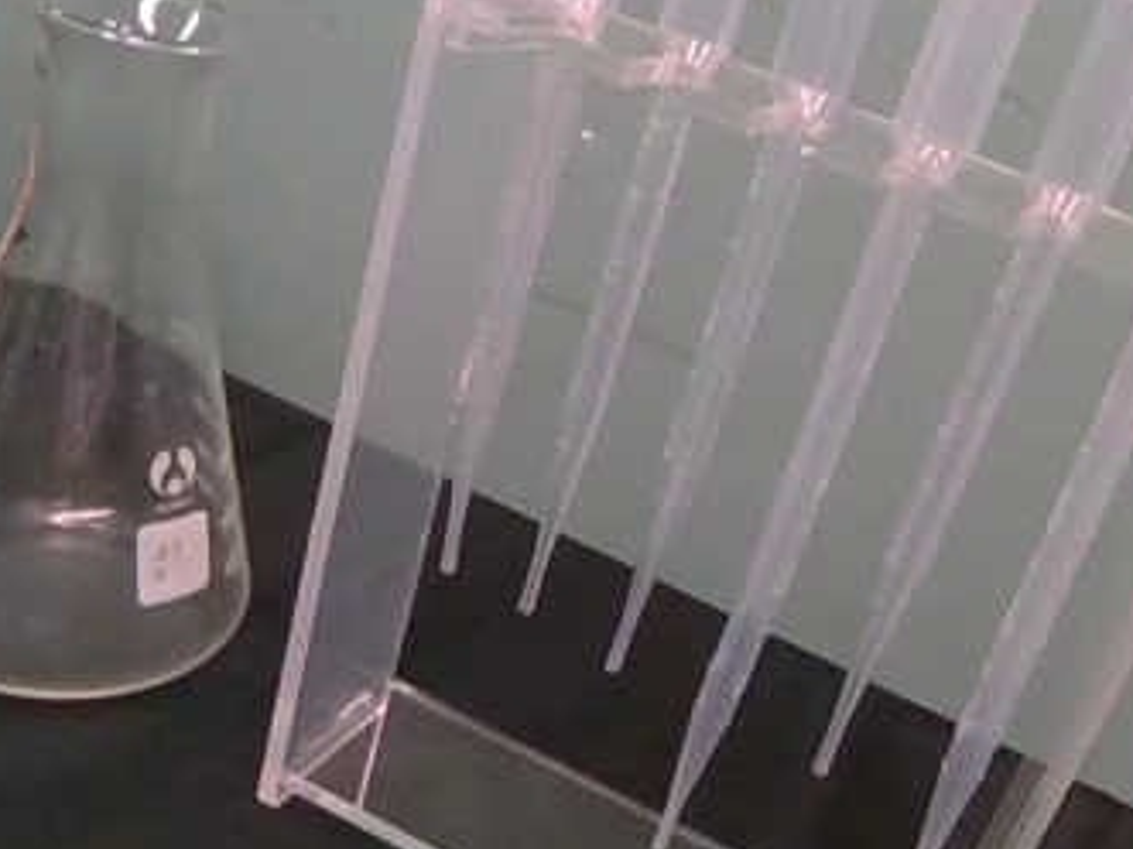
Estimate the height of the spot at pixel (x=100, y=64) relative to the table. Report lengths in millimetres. 144 mm
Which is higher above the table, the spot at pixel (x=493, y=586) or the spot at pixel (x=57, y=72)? the spot at pixel (x=57, y=72)
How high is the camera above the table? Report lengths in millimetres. 223 mm
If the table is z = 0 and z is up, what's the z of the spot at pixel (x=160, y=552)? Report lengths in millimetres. 41 mm
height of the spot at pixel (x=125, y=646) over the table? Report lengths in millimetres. 19 mm
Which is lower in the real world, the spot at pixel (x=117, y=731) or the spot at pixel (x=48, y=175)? the spot at pixel (x=117, y=731)
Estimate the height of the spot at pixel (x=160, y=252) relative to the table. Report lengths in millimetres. 106 mm
